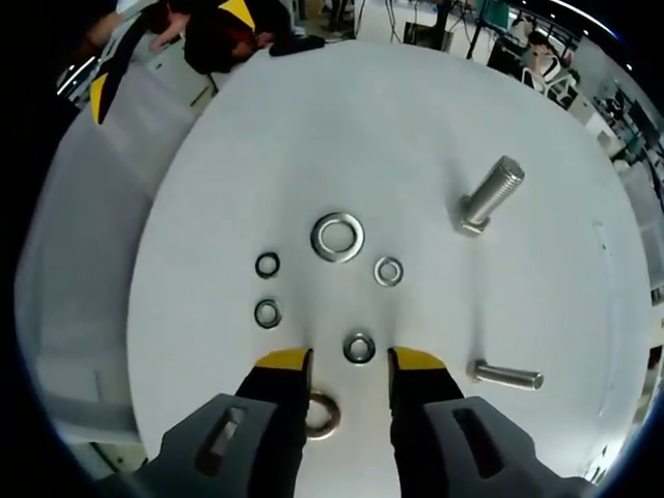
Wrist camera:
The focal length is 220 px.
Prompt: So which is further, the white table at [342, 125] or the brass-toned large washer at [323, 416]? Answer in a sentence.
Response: I think the white table.

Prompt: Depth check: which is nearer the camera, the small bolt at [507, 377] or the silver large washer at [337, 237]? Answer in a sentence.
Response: I'd say the small bolt.

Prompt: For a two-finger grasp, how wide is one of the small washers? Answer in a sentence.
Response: My estimate is 0.8 inches.

